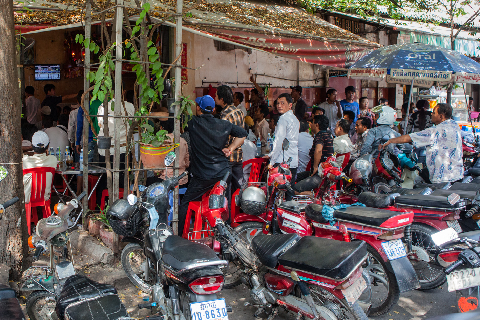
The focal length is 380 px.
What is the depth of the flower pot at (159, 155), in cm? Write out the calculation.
Edges: (139, 146), (179, 145)
Physical size ≈ 40.0 cm
Size in the image = √((179 - 139)² + (146 - 145)²) = 40 px
Depth = focal length × physical size / size in the image = 380 × 40.0 / 40 = 380.0 cm
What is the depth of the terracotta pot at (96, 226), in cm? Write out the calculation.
Edges: (95, 217), (95, 235)
Physical size ≈ 20.4 cm
Size in the image = 235 - 217 = 18 px
Depth = focal length × physical size / size in the image = 380 × 20.4 / 18 = 430.7 cm
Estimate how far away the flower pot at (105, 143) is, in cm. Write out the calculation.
Edges: (96, 138), (112, 138)
Physical size ≈ 16.1 cm
Size in the image = 112 - 96 = 16 px
Depth = focal length × physical size / size in the image = 380 × 16.1 / 16 = 382.4 cm
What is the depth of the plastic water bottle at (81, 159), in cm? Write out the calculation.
Edges: (81, 148), (81, 171)
Physical size ≈ 30.7 cm
Size in the image = 171 - 148 = 23 px
Depth = focal length × physical size / size in the image = 380 × 30.7 / 23 = 507.2 cm
